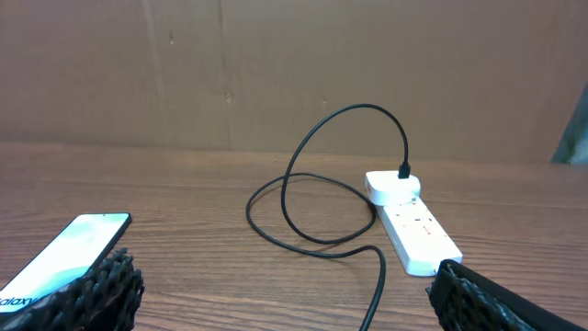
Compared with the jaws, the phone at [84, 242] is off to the left.
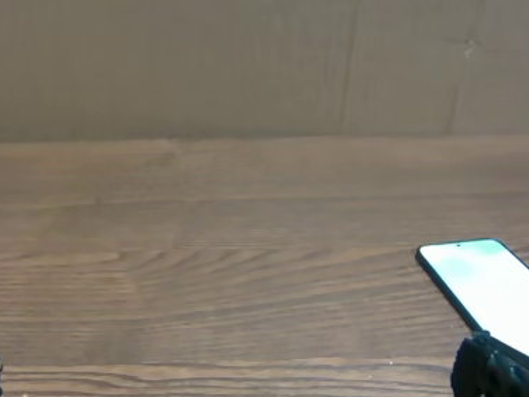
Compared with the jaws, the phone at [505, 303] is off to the right.
